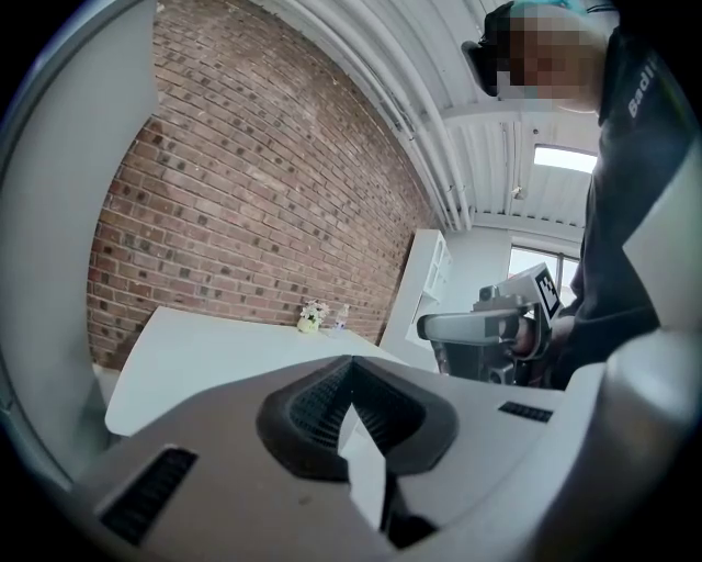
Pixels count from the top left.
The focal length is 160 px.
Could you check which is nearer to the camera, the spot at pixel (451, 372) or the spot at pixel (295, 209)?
The spot at pixel (451, 372).
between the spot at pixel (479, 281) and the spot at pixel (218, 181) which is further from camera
The spot at pixel (479, 281).
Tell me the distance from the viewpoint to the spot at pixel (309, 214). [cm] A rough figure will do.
About 89 centimetres.
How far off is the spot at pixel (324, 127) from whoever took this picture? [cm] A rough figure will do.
About 80 centimetres.
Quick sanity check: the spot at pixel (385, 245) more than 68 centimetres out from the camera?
Yep.
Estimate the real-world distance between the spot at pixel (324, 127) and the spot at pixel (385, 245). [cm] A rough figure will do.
About 106 centimetres.
